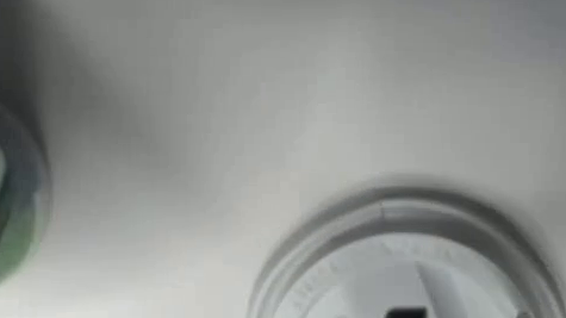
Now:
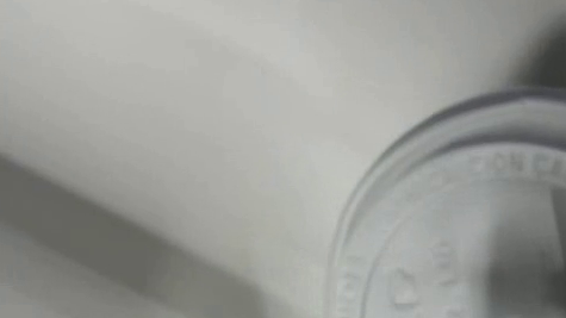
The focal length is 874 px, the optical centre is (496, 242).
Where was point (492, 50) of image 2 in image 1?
out of view
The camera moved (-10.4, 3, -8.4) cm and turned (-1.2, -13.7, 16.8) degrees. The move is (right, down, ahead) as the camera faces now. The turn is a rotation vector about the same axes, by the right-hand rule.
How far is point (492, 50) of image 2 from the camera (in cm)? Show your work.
In image 1: out of view, so can't triangulate
Depth ≈ 32.5 cm
